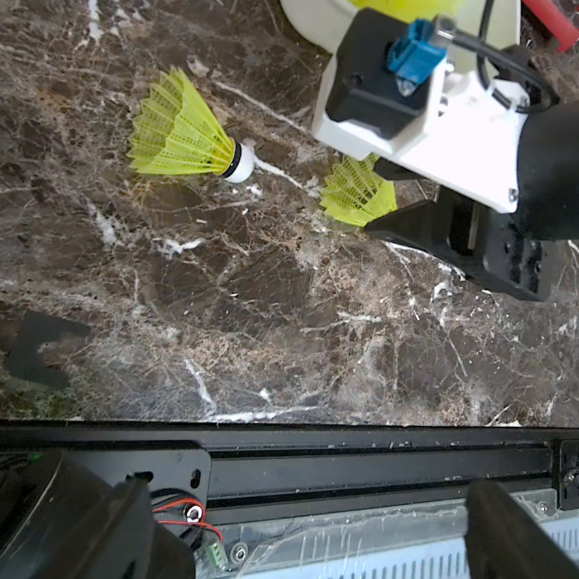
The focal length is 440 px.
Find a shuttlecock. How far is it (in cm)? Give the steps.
Pixel: (179, 142)
Opposite edges: (151, 173), (216, 117)
Size in the image = √((216 - 151)² + (173 - 117)²) = 86 px
Physical size ≈ 5.1 cm
Distance = focal length × physical size / size in the image = 440 × 5.1 / 86 = 26.1 cm
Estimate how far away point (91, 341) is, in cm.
26.7
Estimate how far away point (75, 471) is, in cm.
24.2
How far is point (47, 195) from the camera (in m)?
0.262
